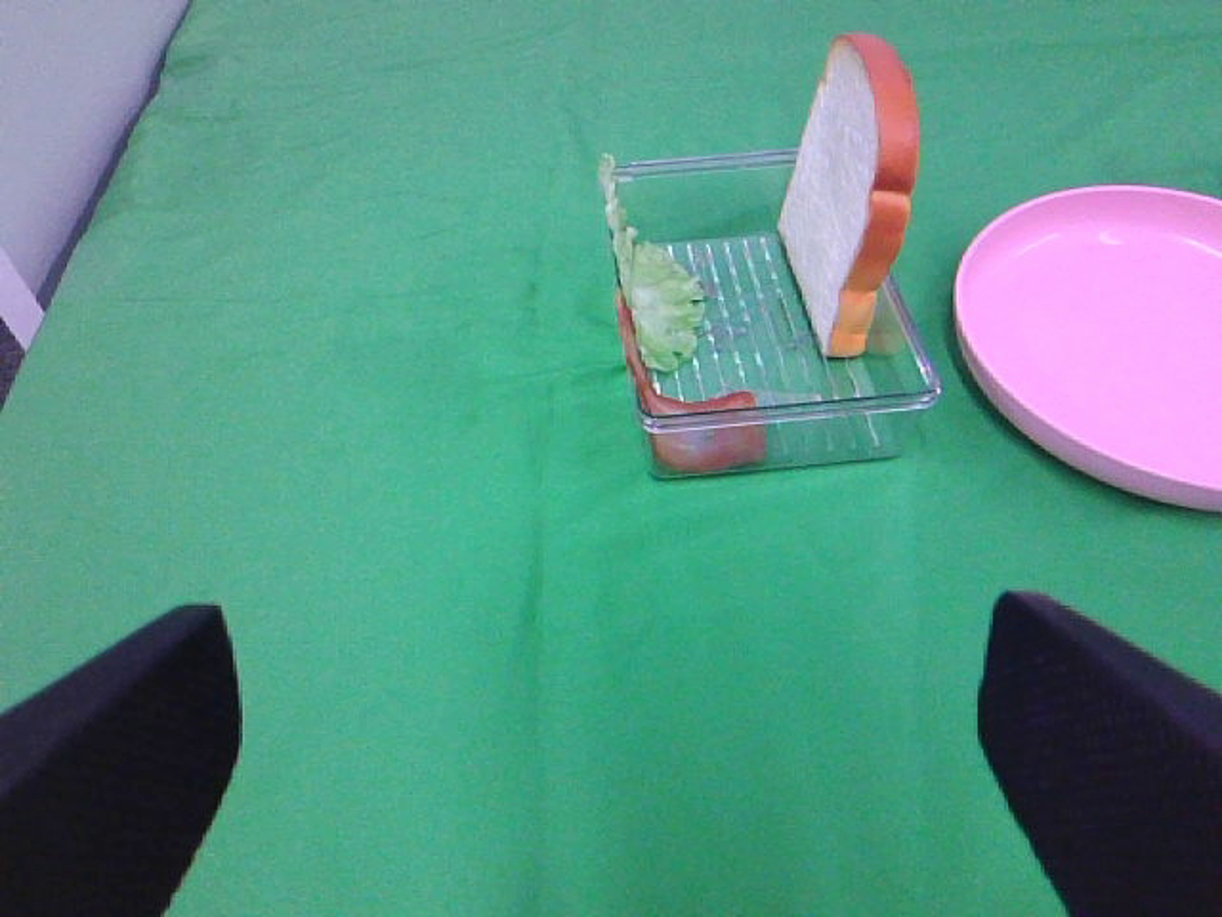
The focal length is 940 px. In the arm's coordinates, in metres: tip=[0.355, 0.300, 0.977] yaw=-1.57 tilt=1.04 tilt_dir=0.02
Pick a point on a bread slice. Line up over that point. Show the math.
Bread slice: pixel (846, 209)
Going straight down, the gripper lands: below the picture
Offset right in the picture ≈ 0.112 m
Offset up in the picture ≈ 0.300 m
Picture right, in the arm's axes = (cos(yaw), sin(yaw)) = (cos(-1.57), sin(-1.57)) = (0.001, -1.000)
Picture up, in the arm's axes = (-sin(yaw), cos(yaw)) = (1.000, 0.001)
Move = offset right * picture right + offset up * picture up = 0.112 * (0.001, -1.000) + 0.300 * (1.000, 0.001) = (0.300, -0.112) m
Target = tip + move = (0.355, 0.300) + (0.300, -0.112) = (0.655, 0.188) m
Length of the move = sqrt(0.300^2 + (-0.112)^2) = 0.320 m
Lined up already (within 0.02 m)? 0.320 >= 0.02, so no
